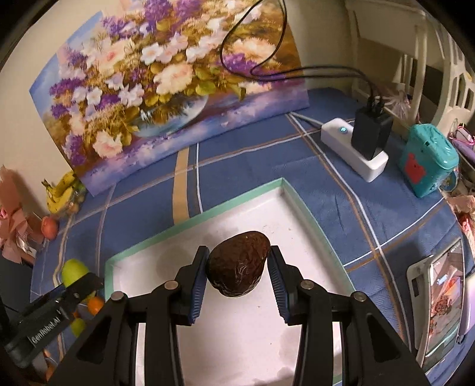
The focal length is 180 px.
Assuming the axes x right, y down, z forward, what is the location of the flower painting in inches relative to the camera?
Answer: [-4.9, -8.2, 10.2]
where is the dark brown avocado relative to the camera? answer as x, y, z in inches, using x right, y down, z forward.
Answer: [0.0, 1.2, 3.6]
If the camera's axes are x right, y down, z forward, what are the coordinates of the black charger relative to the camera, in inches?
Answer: [6.4, -3.0, 7.4]
